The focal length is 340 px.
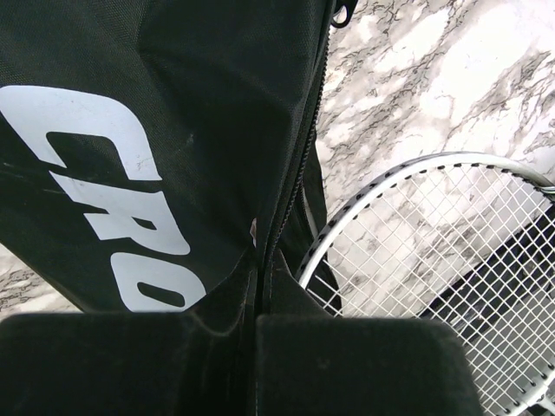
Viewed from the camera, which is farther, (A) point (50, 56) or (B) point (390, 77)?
(B) point (390, 77)

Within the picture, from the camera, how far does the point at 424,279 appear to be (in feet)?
1.272

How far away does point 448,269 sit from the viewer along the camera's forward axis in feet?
1.311

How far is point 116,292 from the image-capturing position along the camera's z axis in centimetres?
23.2

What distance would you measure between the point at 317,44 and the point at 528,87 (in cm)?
30.7

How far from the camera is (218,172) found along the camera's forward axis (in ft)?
0.667

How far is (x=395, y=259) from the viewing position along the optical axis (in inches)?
13.90

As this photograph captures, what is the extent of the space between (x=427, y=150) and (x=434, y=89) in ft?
0.175

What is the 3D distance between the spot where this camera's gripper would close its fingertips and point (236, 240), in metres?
0.079

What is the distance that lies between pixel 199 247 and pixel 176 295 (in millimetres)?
45

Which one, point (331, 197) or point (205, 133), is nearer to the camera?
point (205, 133)

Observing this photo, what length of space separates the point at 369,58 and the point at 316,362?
0.261 m

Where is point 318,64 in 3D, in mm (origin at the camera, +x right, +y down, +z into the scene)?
(15, -59, 135)

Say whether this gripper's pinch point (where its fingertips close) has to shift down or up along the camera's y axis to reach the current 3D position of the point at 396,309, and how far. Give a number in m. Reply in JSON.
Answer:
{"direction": "down", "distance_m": 0.094}

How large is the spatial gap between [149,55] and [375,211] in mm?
223

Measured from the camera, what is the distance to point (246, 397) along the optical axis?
0.070m

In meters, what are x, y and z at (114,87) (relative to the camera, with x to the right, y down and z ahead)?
(-0.089, -0.067, 0.180)

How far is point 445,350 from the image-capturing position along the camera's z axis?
32mm

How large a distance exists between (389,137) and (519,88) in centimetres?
15.9

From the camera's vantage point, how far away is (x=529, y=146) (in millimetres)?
370

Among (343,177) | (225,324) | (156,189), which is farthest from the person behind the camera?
(343,177)

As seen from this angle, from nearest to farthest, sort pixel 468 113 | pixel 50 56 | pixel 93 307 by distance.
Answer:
pixel 50 56 → pixel 93 307 → pixel 468 113

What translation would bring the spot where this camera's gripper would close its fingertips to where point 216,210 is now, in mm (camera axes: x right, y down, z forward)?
(-34, -20, 67)

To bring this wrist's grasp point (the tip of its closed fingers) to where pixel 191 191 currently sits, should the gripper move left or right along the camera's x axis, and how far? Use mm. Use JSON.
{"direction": "left", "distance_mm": 49}

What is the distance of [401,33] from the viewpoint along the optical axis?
0.828 feet

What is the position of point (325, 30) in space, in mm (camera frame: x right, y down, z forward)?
(18, -72, 134)

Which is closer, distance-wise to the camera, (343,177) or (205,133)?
(205,133)
